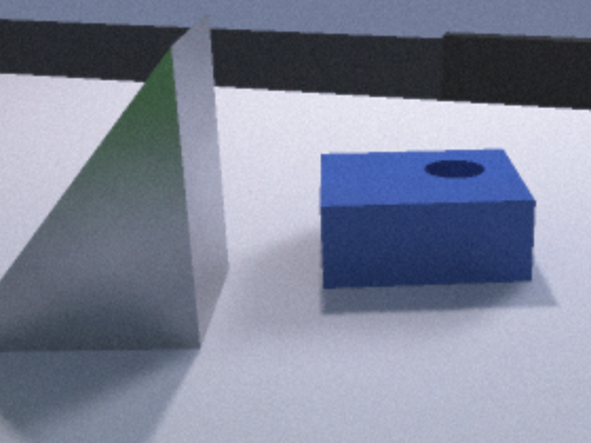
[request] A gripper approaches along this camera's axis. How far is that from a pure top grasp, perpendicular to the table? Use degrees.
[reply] 69 deg
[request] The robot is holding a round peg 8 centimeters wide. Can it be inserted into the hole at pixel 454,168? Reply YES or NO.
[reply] NO
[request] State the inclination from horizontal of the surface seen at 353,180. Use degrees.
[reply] 0 deg
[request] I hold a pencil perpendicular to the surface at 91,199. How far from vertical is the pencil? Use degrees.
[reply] 90 deg
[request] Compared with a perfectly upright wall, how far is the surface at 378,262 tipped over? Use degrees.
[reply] 0 deg
